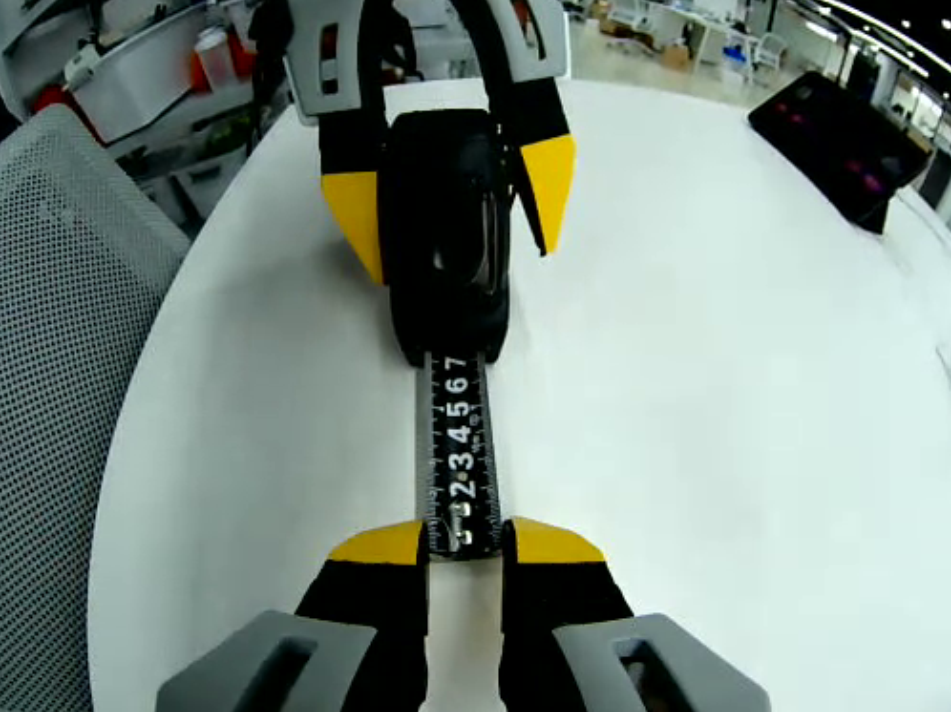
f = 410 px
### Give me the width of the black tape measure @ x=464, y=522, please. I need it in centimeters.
Around 2.2 cm across.

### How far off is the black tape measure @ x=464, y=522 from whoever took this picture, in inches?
I'd say 4.5 in.

